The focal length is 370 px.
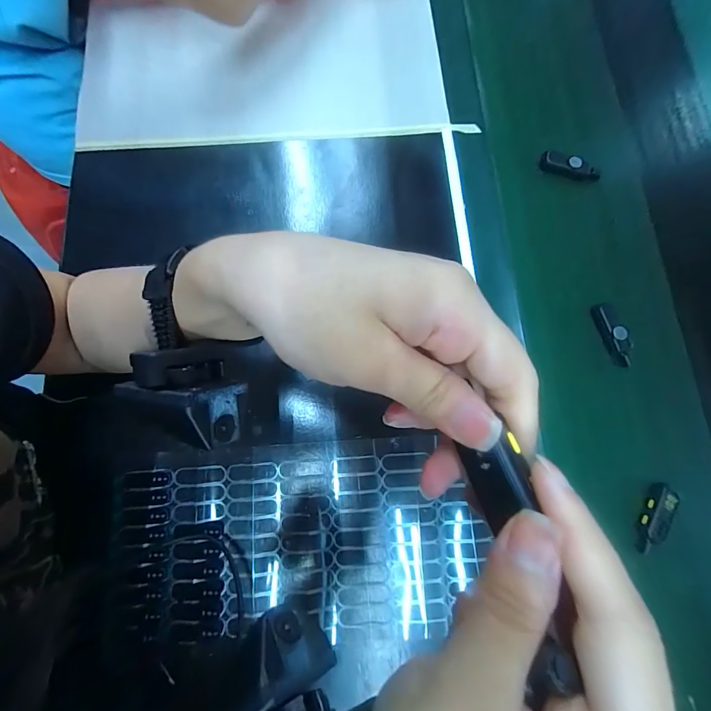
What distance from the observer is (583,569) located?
0.10 meters

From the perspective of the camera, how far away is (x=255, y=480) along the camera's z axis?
0.29 meters

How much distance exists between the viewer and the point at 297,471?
11.60 inches

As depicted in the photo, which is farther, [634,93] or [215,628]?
[634,93]

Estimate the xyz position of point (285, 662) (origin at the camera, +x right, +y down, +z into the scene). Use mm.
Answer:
(-27, 114, 141)

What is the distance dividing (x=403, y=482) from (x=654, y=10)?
3.729 ft

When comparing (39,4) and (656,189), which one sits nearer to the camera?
(39,4)

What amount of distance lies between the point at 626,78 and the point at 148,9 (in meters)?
1.11

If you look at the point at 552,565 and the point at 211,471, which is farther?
the point at 211,471

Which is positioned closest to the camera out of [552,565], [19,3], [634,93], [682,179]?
[552,565]

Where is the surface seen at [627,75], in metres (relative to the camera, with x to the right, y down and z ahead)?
(0.676, -0.702, 0.931)

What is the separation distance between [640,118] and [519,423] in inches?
52.52

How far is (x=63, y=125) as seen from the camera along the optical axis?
1.454ft

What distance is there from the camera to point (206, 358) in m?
0.16

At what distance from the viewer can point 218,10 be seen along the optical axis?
1.020 ft

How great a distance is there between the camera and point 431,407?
121mm

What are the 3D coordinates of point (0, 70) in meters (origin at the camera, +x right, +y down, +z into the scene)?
(-0.398, -0.319, 0.381)

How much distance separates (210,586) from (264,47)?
51.3 cm

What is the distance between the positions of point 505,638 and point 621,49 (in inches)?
49.66

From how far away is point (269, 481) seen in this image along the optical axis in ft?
0.96

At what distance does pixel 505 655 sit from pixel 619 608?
0.03m

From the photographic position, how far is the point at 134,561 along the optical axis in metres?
0.27

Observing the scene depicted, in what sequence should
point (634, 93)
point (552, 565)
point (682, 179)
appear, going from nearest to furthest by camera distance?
point (552, 565)
point (634, 93)
point (682, 179)
